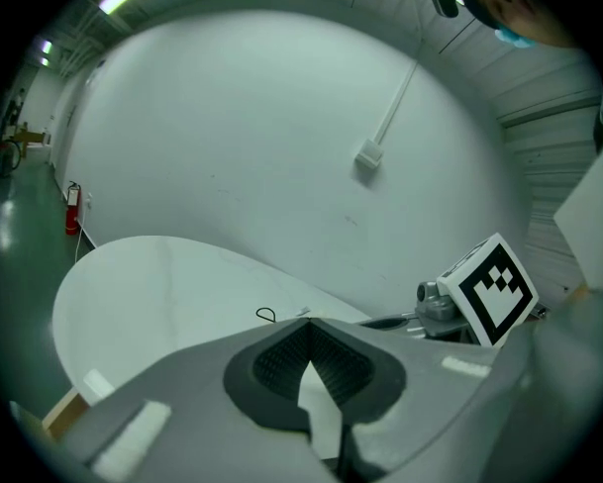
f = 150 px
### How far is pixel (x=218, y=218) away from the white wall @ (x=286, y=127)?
450 mm

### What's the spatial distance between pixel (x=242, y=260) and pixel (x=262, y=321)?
267 mm

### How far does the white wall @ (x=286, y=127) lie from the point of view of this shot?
500 mm

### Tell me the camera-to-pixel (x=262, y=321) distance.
299 mm

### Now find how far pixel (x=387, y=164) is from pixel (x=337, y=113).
293 mm

